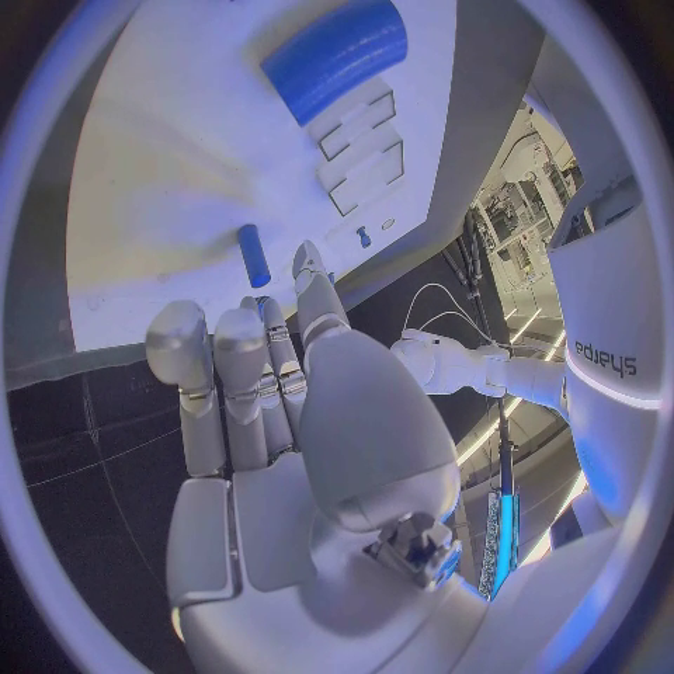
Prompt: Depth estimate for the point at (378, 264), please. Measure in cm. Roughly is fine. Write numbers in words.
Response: forty-three centimetres

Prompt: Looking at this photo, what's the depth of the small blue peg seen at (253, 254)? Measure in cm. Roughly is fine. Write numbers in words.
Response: thirteen centimetres

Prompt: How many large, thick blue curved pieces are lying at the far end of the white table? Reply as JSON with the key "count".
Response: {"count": 1}

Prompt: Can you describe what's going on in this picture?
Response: A grey robotic hand reaches over a white tabletop that holds some blue objects and has dark outlines marked on it. To the right are a white robot body and another arm, with a brightly lit workspace or lab in the background. The view is circular and distorted, as if through a fisheye lens.

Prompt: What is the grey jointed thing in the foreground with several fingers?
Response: A robotic hand

